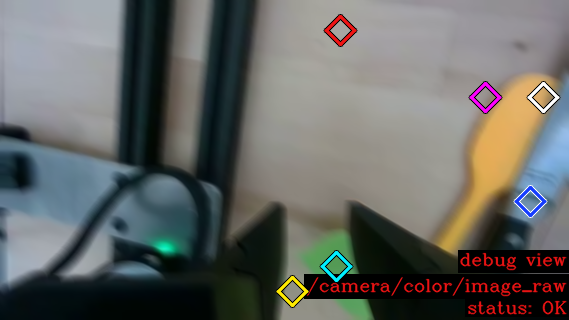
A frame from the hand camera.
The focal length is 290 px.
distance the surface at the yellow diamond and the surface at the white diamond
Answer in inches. 7.2 inches.
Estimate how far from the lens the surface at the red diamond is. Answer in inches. 6.3 inches.
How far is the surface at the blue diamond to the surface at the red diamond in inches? 5.4 inches.
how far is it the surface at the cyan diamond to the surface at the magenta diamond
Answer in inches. 4.9 inches.
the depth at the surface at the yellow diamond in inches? 7.8 inches.
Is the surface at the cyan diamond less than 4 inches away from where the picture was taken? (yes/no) No.
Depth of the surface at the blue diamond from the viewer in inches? 6.0 inches.
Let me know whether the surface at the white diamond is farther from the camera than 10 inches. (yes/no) No.
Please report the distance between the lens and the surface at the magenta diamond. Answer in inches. 6.1 inches.
